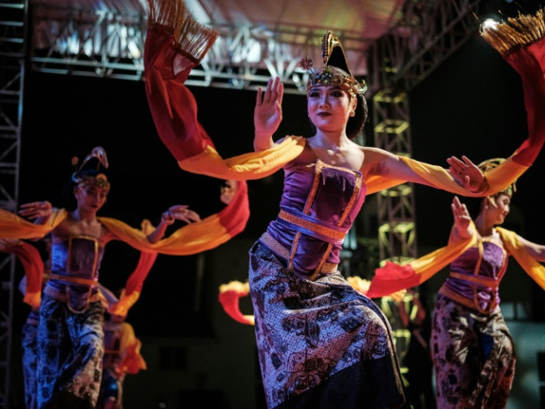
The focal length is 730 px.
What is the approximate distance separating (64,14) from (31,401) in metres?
4.66

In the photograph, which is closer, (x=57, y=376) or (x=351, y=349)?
(x=351, y=349)

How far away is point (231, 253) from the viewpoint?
8.73 metres

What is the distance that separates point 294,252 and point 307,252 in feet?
0.17

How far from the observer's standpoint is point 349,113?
320cm

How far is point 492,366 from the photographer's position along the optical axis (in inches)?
185

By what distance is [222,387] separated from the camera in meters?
8.43

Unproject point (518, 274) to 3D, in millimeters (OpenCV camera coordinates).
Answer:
(2712, 767, 8086)

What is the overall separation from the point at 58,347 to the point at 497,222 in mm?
3096

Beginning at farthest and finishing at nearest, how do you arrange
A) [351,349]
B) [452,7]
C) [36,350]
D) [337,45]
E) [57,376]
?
[452,7] > [36,350] > [57,376] > [337,45] > [351,349]

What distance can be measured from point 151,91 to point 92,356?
99.9 inches

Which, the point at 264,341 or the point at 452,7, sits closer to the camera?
the point at 264,341

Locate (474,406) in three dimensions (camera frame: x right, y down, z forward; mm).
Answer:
(1280, 1277, 4652)

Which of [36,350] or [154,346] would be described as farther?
[154,346]

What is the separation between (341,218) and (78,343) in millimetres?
2552

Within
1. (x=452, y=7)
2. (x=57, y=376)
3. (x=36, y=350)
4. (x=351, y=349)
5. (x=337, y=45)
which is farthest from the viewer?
(x=452, y=7)

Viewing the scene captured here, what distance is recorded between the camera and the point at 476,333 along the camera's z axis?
15.8 ft

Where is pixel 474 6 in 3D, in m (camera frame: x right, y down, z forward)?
(1.98, -1.94, 7.19)

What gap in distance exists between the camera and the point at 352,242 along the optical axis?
28.7ft

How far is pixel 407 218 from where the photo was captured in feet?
27.9

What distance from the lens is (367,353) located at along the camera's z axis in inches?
101

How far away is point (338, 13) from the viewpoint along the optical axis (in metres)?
8.28

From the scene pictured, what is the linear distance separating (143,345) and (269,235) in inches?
230
